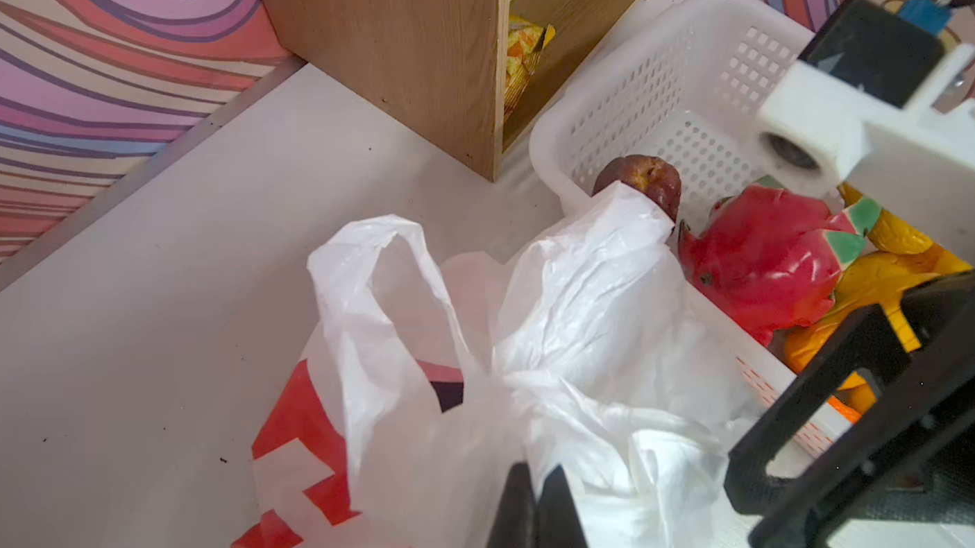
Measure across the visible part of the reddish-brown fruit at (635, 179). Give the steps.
Real span ~ 5.6 cm
Endpoints: (603, 168), (680, 194)
Apparent span = sqrt((680 - 603)**2 + (194 - 168)**2) = 81 px
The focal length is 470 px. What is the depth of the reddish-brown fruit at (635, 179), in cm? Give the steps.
Distance = focal length * real span / apparent span = 470 * 5.6 / 81 = 32.5 cm
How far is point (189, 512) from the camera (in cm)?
28.1
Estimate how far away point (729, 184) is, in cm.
43.1
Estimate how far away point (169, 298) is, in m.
0.341
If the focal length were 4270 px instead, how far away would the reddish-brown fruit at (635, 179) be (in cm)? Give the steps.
Distance = focal length * real span / apparent span = 4270 * 5.6 / 81 = 295.2 cm
